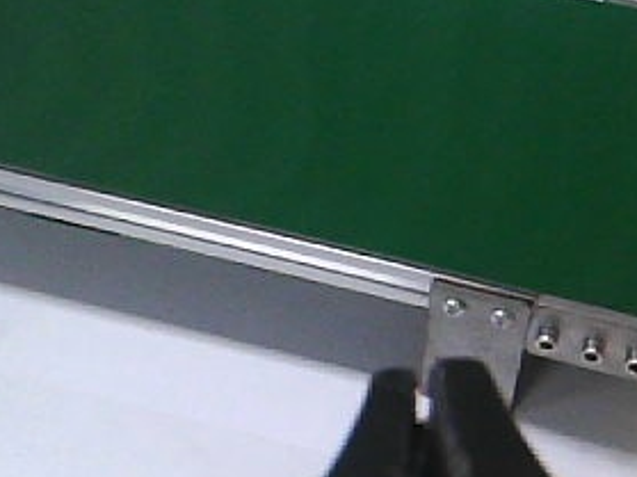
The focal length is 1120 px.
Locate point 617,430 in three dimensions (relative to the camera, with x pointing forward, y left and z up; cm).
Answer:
(39.8, -10.6, -6.8)

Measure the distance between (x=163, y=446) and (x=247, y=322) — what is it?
0.06 m

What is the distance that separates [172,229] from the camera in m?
0.38

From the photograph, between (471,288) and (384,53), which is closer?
(471,288)

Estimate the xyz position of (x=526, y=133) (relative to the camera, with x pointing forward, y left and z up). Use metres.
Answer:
(0.393, -0.074, 0.037)

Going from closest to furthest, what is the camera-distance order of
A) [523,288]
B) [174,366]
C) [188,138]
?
[523,288], [188,138], [174,366]

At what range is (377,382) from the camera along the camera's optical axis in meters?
0.11

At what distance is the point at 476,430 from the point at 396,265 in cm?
26.5

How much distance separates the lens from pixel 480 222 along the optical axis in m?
0.37

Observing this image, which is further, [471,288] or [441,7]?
[441,7]

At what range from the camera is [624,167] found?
382 mm

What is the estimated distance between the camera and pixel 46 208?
39.4cm

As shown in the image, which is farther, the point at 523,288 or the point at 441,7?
the point at 441,7

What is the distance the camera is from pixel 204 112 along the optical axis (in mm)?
401

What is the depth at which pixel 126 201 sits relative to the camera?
14.97 inches

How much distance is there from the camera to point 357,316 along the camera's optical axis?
1.419 feet

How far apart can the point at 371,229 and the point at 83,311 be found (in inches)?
5.07

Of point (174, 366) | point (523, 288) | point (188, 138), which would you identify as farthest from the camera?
point (174, 366)

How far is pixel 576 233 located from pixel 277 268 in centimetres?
10.0

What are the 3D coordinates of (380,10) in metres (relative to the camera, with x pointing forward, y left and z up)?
(0.433, -0.024, 0.089)

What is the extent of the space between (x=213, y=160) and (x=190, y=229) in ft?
0.08

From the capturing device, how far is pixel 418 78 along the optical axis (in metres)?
0.41

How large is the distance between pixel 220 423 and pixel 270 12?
0.15 m
